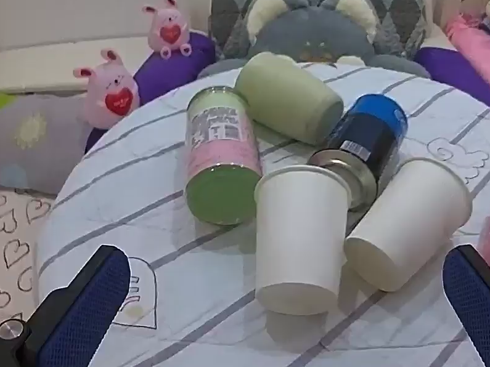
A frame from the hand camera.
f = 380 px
Which would a tape measure from the camera show a smaller reading for, the pale green cup or the grey plush? the pale green cup
If the pink-and-green can at (221, 162) and the grey plush traded places, would the grey plush end up to the right or left of the pink-and-green can at (221, 162)? left
If the wrist camera rolled 180 degrees about its lens axis, on which side of the grey plush would the pink-and-green can at (221, 162) appear, left or right? right
Moving straight from the camera at a steady speed, which of the blue-black can at (362, 140) or the grey plush would be reached later? the grey plush
To centre the blue-black can at (362, 140) by extending the frame, which side should I extend, left or right? right
